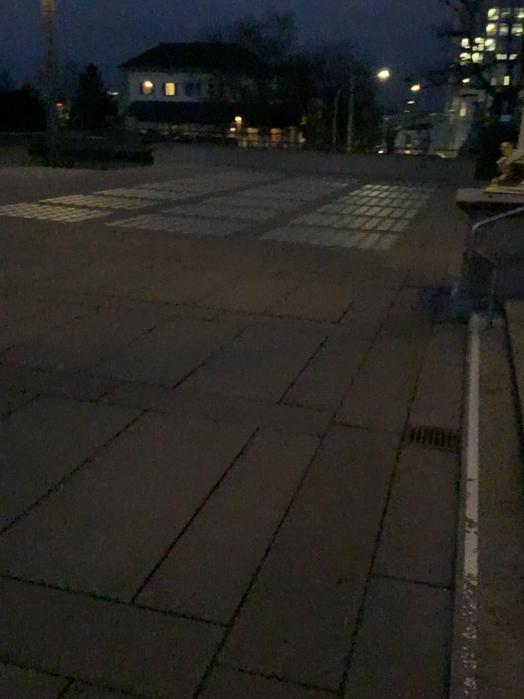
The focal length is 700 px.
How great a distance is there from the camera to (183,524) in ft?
10.5

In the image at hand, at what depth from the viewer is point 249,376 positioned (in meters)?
4.99

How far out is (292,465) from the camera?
3.78 metres

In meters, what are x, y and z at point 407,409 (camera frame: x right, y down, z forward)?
(0.95, 0.39, 4.56)

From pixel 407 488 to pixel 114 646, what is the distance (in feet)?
5.62

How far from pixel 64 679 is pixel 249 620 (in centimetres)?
66

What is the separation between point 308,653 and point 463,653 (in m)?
0.52

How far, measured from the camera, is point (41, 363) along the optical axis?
5.01m

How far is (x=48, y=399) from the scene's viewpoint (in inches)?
176

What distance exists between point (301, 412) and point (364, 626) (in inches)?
77.9

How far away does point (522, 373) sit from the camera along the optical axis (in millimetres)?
4516

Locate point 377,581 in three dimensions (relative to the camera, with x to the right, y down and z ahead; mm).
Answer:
(466, 929, 2836)

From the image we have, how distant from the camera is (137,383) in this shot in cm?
480

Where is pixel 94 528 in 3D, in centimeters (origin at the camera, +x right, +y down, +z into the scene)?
(-74, 79, 314)

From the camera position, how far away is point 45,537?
305cm

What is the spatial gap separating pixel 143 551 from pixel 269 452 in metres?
1.11

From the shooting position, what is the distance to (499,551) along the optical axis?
2780mm
